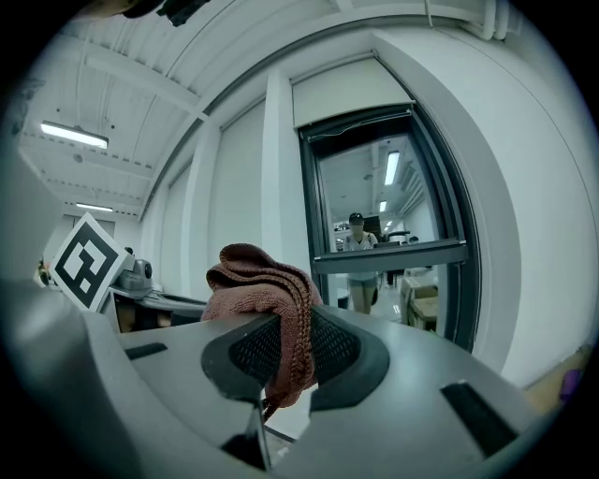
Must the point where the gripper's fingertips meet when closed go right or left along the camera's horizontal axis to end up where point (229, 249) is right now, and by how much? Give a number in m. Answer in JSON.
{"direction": "left", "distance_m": 0.052}

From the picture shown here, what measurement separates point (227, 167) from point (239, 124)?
519 mm

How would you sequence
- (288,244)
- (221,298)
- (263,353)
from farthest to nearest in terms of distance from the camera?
(288,244), (221,298), (263,353)

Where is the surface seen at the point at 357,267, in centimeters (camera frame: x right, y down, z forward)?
(27.4, 13.9, 62.2)

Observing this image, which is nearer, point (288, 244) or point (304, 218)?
point (288, 244)

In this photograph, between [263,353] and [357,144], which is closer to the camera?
[263,353]

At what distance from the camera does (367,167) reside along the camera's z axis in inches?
101.00

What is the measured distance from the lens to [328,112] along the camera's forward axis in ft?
2.13

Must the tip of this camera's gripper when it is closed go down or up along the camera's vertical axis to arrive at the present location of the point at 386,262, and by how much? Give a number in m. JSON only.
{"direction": "down", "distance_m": 0.059}

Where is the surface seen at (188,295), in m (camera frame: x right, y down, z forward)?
(-0.855, 0.450, 0.887)

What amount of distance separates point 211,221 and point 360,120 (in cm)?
131.6

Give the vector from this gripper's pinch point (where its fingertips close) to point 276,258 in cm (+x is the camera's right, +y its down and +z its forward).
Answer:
(-7.0, 2.1, 37.3)

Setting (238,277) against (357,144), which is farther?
(357,144)

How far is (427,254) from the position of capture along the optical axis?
0.48m

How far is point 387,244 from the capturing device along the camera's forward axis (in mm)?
593

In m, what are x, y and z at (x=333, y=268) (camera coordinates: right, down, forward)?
(0.169, 0.151, 0.672)

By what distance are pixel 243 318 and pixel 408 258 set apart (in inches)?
26.69

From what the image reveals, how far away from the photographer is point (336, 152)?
96.1 cm

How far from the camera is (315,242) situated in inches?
28.08

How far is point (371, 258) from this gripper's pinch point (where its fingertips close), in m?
0.60

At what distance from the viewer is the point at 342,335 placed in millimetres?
67

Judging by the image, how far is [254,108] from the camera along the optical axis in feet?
3.46

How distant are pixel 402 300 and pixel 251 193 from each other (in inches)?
81.85

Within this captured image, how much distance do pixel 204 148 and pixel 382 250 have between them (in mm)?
1684

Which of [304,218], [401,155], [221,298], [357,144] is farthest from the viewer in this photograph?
[401,155]

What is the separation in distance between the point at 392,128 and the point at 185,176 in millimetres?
2524

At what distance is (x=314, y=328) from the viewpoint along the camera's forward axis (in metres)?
0.10
